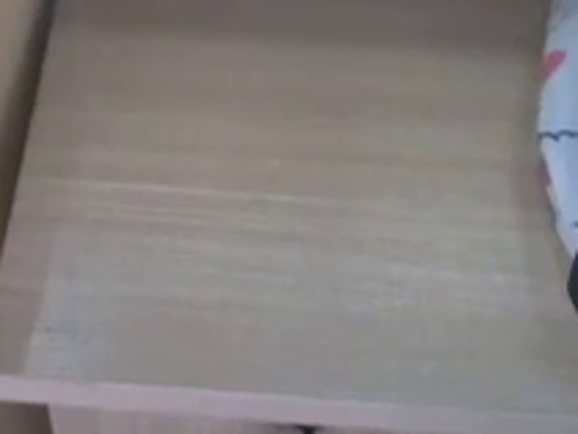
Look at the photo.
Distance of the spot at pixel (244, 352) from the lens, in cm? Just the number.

45.8

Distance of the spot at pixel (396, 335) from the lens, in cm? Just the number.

47.8

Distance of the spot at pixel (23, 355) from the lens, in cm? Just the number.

43.7

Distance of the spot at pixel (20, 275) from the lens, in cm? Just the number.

46.7

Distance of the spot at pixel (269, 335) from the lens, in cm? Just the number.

46.6

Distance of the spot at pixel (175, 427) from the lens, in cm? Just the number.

48.8

